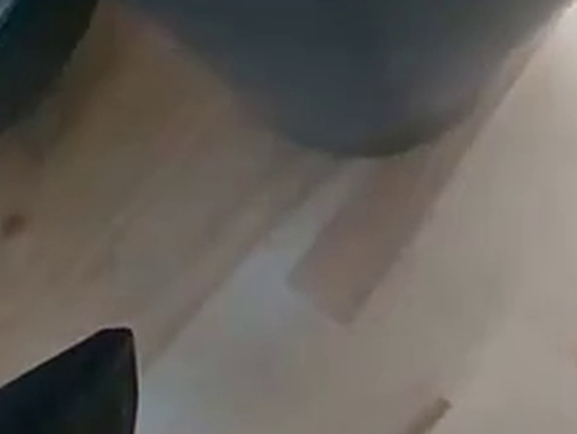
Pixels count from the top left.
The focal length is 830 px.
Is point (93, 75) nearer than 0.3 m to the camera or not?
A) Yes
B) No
A)
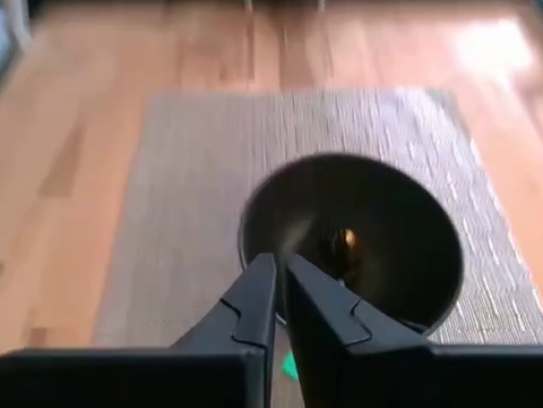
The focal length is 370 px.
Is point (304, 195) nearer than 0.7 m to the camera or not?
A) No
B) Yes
B)
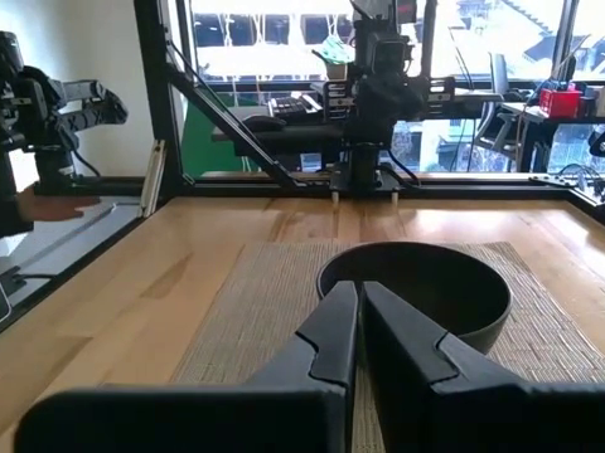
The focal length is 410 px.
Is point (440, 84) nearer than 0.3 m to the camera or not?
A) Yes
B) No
B)
